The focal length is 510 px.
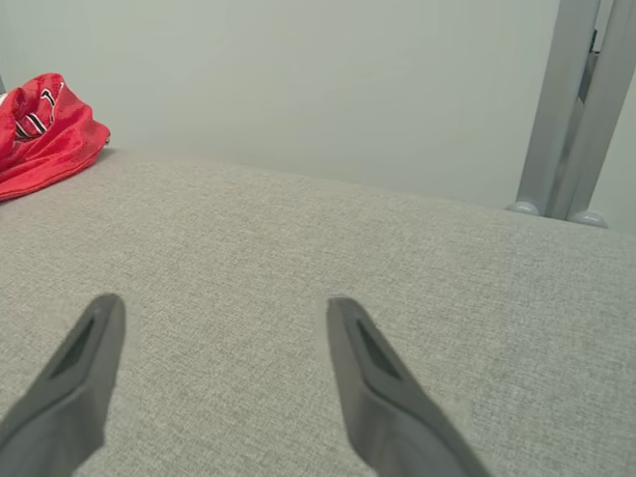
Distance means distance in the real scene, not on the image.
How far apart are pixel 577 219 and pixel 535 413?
0.496 metres

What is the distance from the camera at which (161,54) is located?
2.590 ft

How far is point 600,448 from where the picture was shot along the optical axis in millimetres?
215

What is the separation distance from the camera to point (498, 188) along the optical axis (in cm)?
68.8

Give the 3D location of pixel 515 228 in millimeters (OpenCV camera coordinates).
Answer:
(128, -6, 376)

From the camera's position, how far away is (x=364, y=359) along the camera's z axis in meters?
0.090

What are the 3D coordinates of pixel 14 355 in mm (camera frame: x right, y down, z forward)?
(-165, 64, 252)

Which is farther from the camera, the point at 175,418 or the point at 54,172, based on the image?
the point at 54,172

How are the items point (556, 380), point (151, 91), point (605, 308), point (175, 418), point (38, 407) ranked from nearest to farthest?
point (38, 407) < point (175, 418) < point (556, 380) < point (605, 308) < point (151, 91)

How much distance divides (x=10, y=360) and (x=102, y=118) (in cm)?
75.5

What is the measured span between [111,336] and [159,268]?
23.8 centimetres

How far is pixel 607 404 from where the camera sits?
233 mm

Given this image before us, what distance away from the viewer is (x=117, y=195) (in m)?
0.421

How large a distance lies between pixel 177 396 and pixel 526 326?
0.174 m

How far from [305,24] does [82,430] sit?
0.679 m

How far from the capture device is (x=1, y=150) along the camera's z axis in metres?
0.448

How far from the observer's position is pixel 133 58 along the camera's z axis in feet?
2.674

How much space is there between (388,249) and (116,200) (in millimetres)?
224

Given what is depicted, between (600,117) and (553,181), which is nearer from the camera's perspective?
(600,117)

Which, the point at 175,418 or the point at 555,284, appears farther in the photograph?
the point at 555,284

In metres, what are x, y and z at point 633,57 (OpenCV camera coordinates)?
(0.303, -0.176, 0.576)

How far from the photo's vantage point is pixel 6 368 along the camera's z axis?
0.243 meters

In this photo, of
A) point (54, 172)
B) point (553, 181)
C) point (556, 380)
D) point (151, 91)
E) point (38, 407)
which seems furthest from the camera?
point (151, 91)
